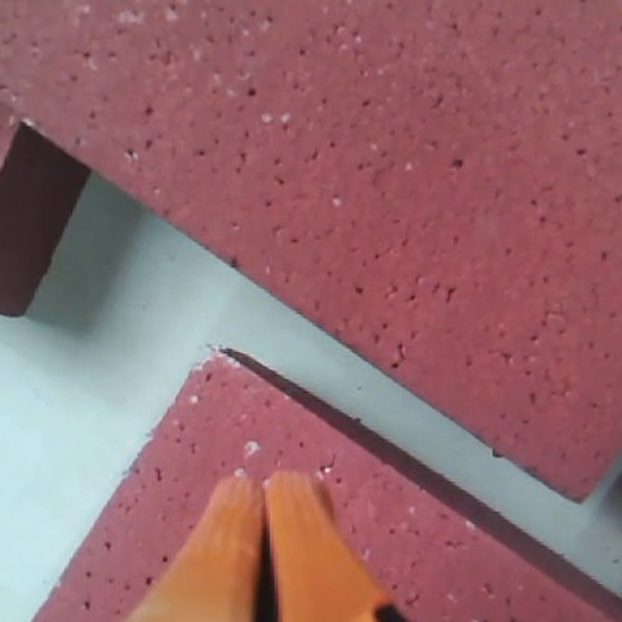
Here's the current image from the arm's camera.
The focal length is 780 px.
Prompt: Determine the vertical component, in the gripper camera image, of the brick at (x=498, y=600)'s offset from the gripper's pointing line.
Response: down 0.055 m

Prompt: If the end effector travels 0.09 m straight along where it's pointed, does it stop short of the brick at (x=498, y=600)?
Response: no

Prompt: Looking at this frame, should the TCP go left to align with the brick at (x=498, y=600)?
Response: no

